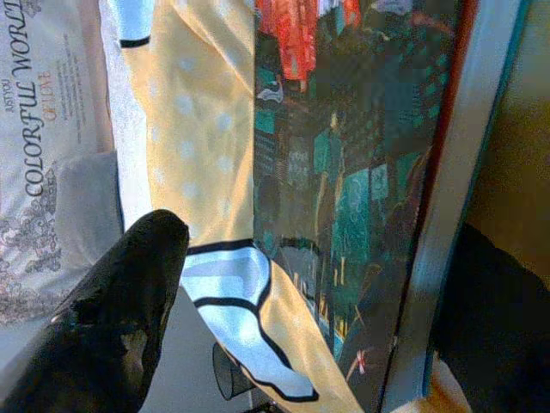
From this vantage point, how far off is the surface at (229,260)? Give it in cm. 21.2cm
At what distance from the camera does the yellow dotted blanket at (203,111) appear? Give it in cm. 19.8cm
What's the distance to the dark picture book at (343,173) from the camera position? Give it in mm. 97mm
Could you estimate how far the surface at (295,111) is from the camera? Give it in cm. 12.9cm
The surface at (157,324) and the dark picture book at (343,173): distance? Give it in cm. 6.1cm
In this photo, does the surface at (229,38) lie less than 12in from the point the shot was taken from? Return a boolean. True
